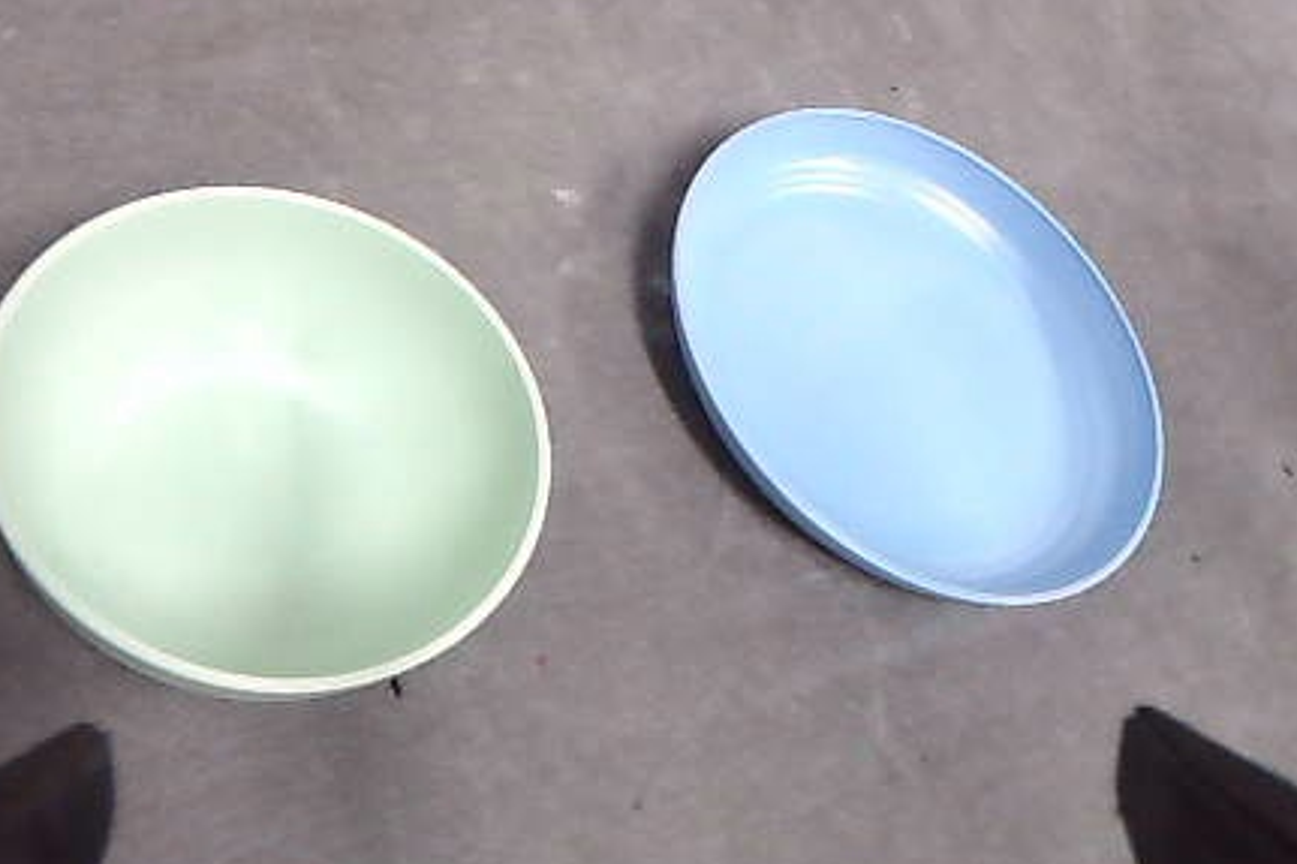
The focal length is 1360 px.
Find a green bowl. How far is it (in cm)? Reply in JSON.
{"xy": [260, 447], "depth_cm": 38.8}
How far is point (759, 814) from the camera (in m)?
0.392
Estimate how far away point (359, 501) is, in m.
0.381
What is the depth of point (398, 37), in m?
0.476
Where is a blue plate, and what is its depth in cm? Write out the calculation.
Location: (916, 362)
Edges: (710, 155), (1117, 562)
Size in the image = √((1117 − 710)² + (562 − 155)²) = 576 px
Actual size ≈ 19.7 cm
Depth = focal length × actual size ÷ size in the image = 1360 × 19.7 ÷ 576 = 46.5 cm
